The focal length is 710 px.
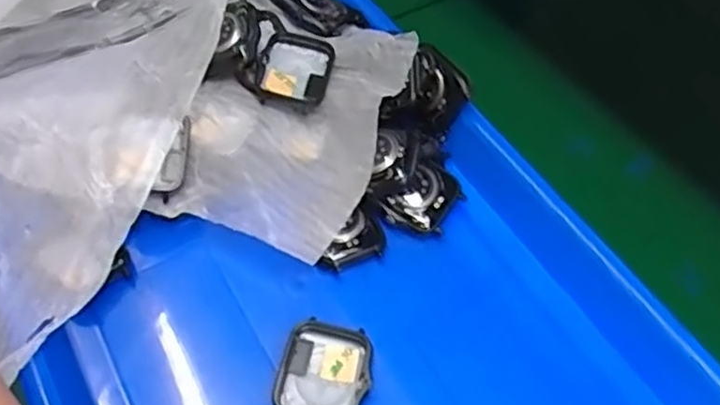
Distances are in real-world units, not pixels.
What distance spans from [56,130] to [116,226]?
0.06 m

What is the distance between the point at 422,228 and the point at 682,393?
13.1cm

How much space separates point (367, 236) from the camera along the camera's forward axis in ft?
1.15

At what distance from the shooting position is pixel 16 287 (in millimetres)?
302

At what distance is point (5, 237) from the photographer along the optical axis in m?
0.31

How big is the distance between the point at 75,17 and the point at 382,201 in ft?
0.64

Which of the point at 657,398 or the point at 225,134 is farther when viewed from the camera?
the point at 225,134

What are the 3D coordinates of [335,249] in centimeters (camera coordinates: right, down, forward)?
(-1.3, 2.3, 34.6)

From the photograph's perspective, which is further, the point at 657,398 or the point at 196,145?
the point at 196,145

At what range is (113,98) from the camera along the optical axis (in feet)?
1.12

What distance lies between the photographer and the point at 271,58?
38.0 cm

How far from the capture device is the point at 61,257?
307 millimetres

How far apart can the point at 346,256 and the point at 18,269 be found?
0.15 m

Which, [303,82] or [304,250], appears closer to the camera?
[304,250]

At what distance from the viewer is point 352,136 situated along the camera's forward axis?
1.170 feet

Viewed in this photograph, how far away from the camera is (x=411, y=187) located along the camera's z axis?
1.154ft

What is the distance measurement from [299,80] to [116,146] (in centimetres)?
10.2

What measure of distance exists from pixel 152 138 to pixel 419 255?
14.2cm

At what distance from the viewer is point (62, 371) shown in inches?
12.81

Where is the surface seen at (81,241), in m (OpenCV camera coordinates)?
(-0.124, 0.017, 0.309)

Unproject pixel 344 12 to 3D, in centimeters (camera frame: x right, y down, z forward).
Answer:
(-0.9, -11.2, 41.1)
